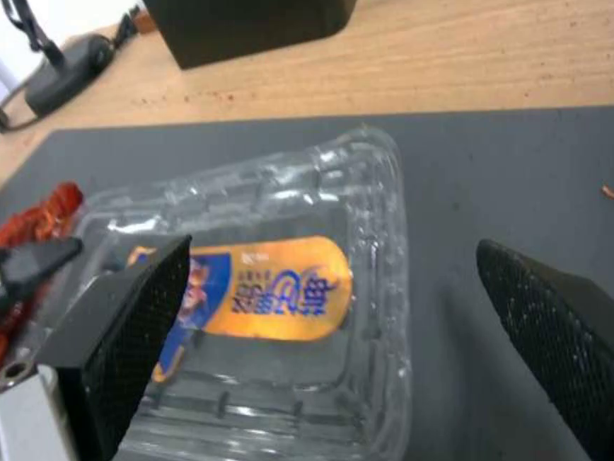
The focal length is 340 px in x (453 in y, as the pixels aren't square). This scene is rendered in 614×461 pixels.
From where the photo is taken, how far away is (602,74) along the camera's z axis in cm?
19.7

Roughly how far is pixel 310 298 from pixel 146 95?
1.147ft

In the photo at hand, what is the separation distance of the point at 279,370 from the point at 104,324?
107 millimetres

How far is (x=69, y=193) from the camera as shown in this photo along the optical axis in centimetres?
30.6

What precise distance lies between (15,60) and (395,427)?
115.9 cm

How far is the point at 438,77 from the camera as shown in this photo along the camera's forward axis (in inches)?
9.72

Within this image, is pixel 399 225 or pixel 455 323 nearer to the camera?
pixel 455 323

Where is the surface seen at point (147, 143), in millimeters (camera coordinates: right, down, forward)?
(-168, -68, 357)

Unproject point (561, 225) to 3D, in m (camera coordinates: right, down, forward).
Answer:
(0.119, -0.002, 0.160)

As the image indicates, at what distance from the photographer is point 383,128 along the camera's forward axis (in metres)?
0.238

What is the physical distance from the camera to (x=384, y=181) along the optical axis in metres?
0.213

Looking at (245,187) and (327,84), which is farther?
(327,84)

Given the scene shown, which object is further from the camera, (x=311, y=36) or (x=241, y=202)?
(x=311, y=36)

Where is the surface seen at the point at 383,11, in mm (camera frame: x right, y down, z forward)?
(72, -156, 324)

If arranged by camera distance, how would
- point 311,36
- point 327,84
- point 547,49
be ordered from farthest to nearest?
point 311,36, point 327,84, point 547,49

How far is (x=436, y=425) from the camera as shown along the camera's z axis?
5.37 inches

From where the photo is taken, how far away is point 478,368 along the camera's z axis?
14.2 cm

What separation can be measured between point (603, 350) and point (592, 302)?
0.53 inches

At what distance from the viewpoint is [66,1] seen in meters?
0.679

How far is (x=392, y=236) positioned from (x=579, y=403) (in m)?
0.117

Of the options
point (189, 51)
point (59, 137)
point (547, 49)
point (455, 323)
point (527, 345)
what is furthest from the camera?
point (59, 137)

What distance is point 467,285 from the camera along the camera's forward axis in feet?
0.529

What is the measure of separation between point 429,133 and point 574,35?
10.5 centimetres
